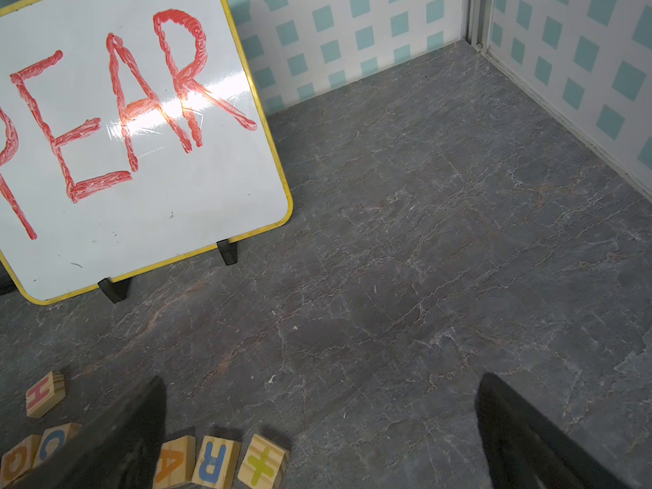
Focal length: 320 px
### Suppose a fan blew on the block at pixel [217, 459] from the side that faces the centre of the picture. Which way would it get pushed, left or right?
left

### If you're looking at the cube at pixel [47, 392] in the image and want to look at the block at pixel [217, 459] next, which way do you shift your gaze, left or right?
right

